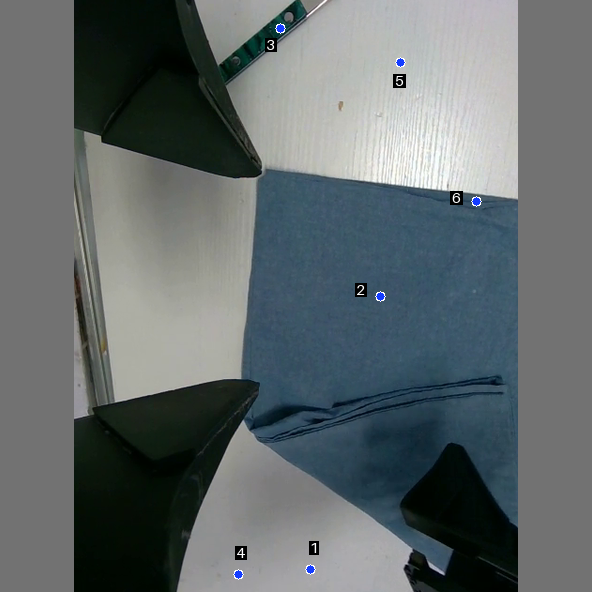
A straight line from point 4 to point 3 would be 560 millimeters long.
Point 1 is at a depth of 430 millimeters.
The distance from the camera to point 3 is 253 millimeters.
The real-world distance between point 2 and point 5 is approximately 177 millimeters.
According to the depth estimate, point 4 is 444 millimeters from the camera.
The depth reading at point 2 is 313 millimeters.
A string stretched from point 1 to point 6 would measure 435 millimeters.
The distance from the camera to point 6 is 284 millimeters.
